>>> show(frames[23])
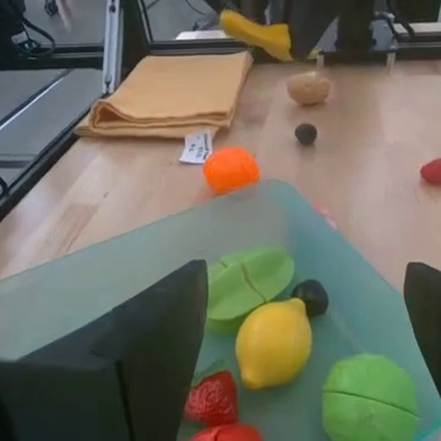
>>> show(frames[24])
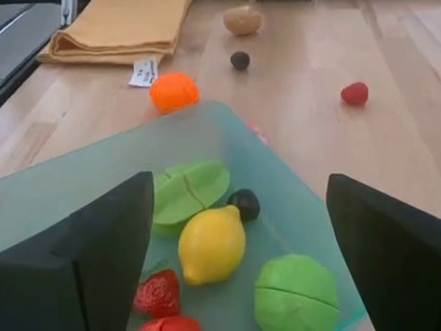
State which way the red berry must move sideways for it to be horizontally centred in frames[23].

Left

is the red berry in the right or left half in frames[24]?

Right

